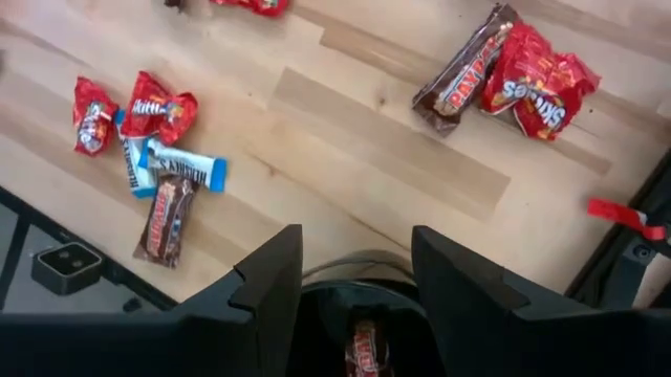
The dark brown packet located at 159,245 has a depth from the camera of 0.341 metres.
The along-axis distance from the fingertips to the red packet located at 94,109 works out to 0.255 metres.
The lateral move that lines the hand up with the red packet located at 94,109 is 0.255 metres left.
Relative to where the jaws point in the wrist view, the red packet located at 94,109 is 0.007 metres up.
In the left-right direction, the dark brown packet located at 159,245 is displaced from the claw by 0.185 metres left.
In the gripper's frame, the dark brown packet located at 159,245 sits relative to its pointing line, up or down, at 0.121 metres down.
